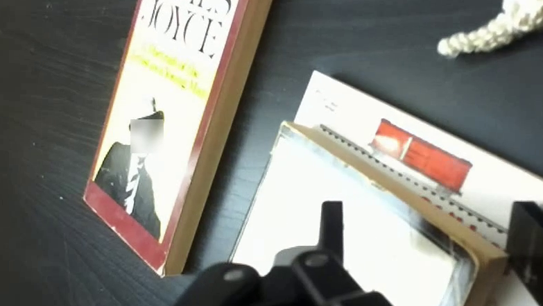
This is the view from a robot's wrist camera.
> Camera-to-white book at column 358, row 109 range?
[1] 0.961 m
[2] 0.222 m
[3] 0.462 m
2
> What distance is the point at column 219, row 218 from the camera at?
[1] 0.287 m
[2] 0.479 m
1
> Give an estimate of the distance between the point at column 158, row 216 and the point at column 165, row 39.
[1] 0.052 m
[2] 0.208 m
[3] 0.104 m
3
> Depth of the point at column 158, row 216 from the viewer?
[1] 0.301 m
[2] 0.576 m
1
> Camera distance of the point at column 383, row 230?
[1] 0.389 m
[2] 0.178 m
2
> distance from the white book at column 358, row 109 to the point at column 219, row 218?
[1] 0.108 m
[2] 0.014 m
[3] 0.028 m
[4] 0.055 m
1
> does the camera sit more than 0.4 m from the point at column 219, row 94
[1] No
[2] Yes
1
